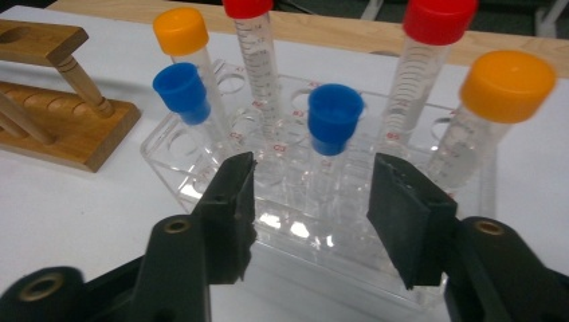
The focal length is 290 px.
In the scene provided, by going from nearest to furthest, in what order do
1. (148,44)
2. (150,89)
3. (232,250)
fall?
(232,250)
(150,89)
(148,44)

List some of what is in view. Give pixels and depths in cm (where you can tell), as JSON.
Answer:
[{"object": "blue-capped tube", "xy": [334, 117], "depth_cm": 8.3}, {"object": "clear plastic rack", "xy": [195, 167]}]

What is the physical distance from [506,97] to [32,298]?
11.6cm

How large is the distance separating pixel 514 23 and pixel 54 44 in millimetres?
1758

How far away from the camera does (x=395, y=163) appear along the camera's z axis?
9.0cm

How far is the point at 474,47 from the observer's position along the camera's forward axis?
311 millimetres

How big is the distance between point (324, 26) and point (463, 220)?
351mm

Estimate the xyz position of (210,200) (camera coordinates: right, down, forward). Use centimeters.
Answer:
(-1.8, 1.0, 7.2)

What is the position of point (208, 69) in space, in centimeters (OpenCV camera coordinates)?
(-3.5, -4.2, 13.5)

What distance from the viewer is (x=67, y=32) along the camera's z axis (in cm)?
19.7

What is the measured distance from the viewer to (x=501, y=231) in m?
0.064

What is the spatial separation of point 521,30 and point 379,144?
5.412 feet

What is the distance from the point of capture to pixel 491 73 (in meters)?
0.084

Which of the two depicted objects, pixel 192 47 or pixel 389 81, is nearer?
pixel 192 47

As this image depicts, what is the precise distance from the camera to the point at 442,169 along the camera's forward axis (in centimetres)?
11.8

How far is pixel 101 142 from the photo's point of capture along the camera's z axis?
23.2 centimetres

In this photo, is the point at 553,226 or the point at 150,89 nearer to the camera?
the point at 553,226

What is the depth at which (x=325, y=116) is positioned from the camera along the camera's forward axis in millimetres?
83
